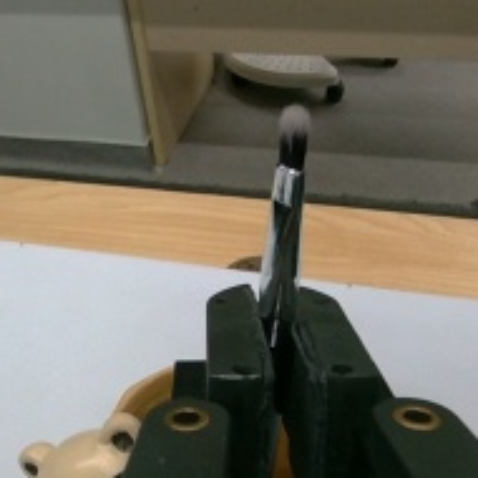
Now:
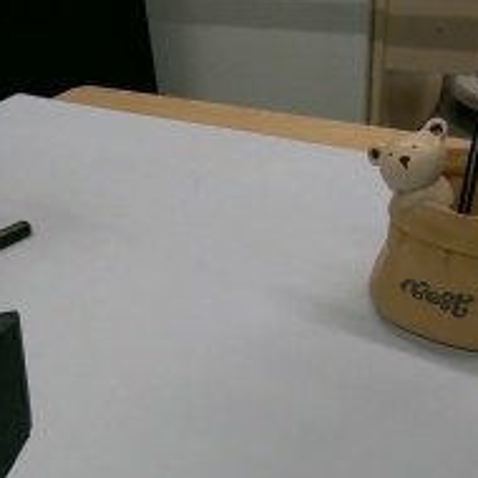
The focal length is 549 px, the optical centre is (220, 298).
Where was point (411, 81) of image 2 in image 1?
[180, 62]
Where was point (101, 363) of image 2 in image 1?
out of view
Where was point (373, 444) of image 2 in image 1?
out of view
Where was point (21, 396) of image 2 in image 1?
on the gripper
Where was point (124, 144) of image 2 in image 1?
out of view
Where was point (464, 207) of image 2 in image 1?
hidden
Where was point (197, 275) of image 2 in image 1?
out of view
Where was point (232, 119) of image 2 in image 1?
out of view
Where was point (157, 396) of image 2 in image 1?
out of view
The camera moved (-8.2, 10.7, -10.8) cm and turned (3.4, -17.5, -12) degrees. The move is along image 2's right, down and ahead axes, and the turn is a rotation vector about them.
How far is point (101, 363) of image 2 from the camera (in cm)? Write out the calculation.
Match in image 1: out of view, so can't triangulate
Estimated depth ≈ 29.4 cm
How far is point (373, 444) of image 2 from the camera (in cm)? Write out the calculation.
Match in image 1: out of view, so can't triangulate
Estimated depth ≈ 23.5 cm
